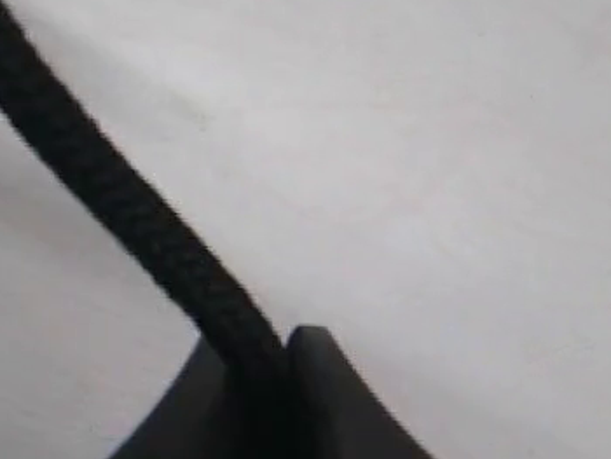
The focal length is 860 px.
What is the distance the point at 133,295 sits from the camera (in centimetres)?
23.5

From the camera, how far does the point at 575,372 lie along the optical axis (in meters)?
0.285

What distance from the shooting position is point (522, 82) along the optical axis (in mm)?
262

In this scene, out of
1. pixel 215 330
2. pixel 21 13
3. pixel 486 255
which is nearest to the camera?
pixel 215 330

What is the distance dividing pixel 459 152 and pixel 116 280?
0.107 m

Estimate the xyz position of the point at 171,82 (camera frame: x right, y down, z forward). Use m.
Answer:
(-0.036, -0.040, 0.229)

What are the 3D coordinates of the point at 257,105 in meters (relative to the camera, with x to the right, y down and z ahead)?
(-0.013, -0.034, 0.237)

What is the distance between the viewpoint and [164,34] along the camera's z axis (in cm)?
22.6

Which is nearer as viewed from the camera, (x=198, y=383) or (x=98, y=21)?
(x=198, y=383)

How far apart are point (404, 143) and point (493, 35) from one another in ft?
0.137

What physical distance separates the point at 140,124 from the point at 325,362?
5.44 inches

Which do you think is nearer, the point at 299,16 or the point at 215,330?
the point at 215,330

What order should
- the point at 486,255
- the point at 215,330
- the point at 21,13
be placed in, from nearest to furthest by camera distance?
the point at 215,330
the point at 21,13
the point at 486,255

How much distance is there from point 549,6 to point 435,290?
0.300 feet

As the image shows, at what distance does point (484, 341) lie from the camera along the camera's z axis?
0.272 meters

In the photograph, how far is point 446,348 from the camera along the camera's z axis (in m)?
0.268

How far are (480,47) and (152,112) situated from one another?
99 mm

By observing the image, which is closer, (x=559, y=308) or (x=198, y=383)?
(x=198, y=383)

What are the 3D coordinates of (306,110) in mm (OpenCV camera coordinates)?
(0, -33, 242)

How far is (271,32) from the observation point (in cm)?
23.5

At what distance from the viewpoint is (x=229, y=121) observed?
23.5cm

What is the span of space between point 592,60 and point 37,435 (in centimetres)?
19.6

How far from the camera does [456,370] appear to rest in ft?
0.887
